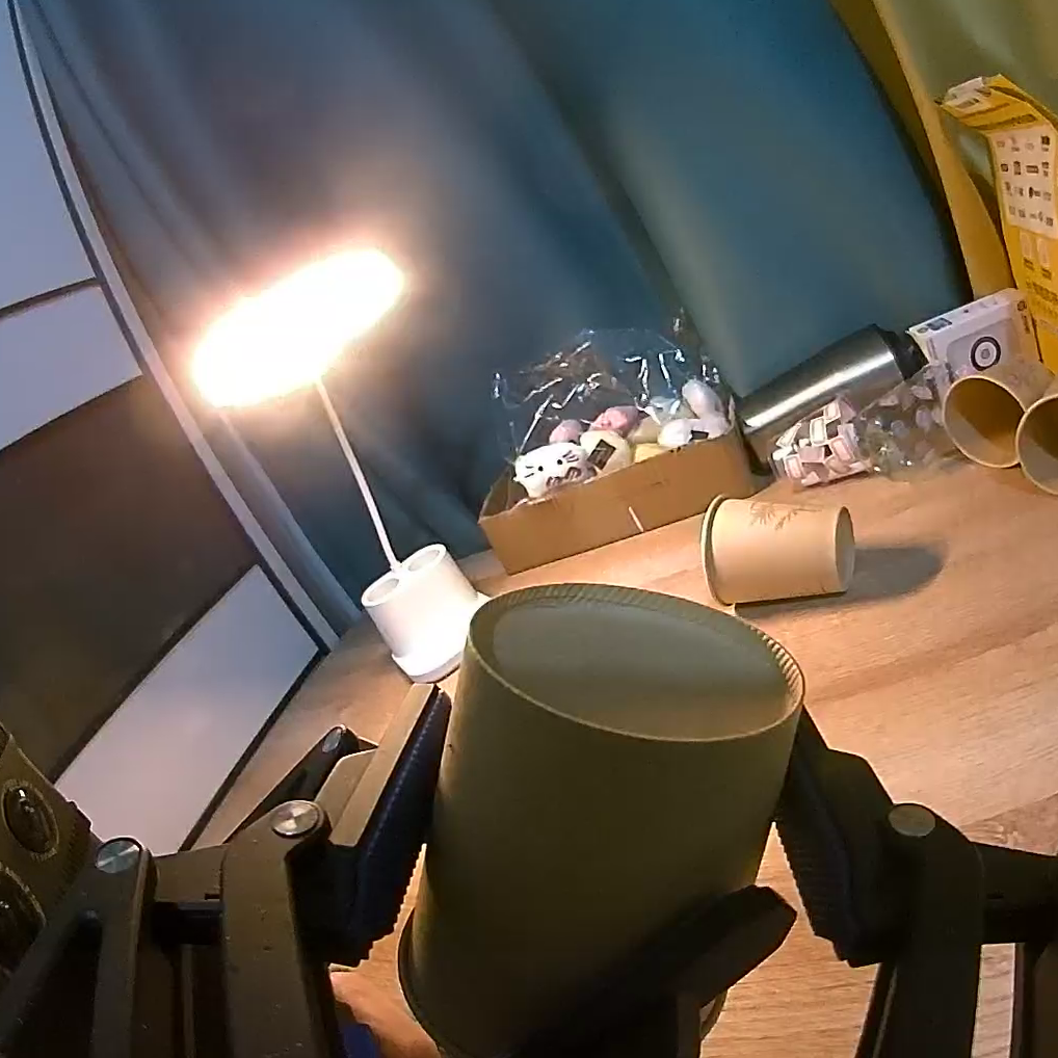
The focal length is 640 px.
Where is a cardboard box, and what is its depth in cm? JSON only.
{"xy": [670, 486], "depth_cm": 55.3}
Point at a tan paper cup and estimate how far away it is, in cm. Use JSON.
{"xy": [763, 552], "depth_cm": 38.0}
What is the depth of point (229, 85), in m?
0.460
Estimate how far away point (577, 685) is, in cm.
8.9
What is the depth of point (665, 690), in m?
0.091
